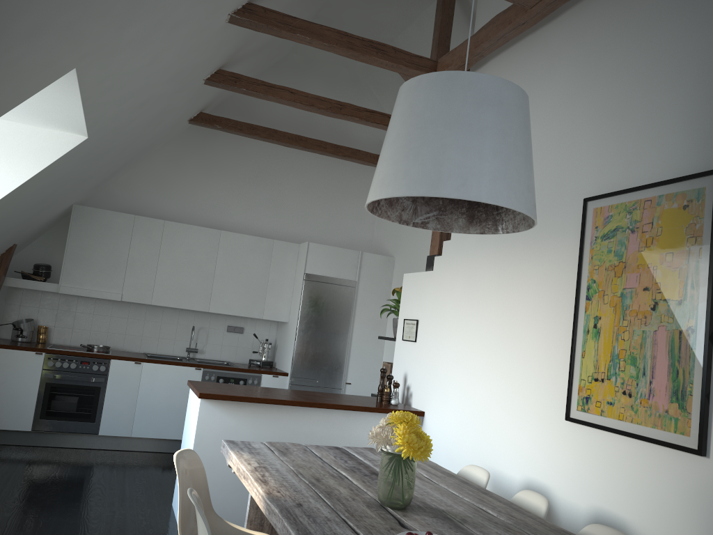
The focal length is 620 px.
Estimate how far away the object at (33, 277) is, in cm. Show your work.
Edge pixels: (20, 274), (46, 280)
Real span: about 26.9 cm
Span in the image = sqrt((46 - 20)^2 + (280 - 274)^2) = 27 px
Distance = focal length * real span / span in the image = 620 * 26.9 / 27 = 617.7 cm
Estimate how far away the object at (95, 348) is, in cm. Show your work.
Edge pixels: (80, 345), (110, 348)
Real span: about 31.3 cm
Span in the image = sqrt((110 - 80)^2 + (348 - 345)^2) = 30 px
Distance = focal length * real span / span in the image = 620 * 31.3 / 30 = 646.9 cm
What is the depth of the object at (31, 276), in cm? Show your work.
Edge pixels: (19, 272), (46, 280)
Real span: about 27.9 cm
Span in the image = sqrt((46 - 19)^2 + (280 - 272)^2) = 28 px
Distance = focal length * real span / span in the image = 620 * 27.9 / 28 = 617.8 cm
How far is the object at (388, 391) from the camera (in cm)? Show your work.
Edge pixels: (389, 376), (385, 403)
Real span: about 21.6 cm
Span in the image = sqrt((389 - 385)^2 + (403 - 376)^2) = 27 px
Distance = focal length * real span / span in the image = 620 * 21.6 / 27 = 496.0 cm
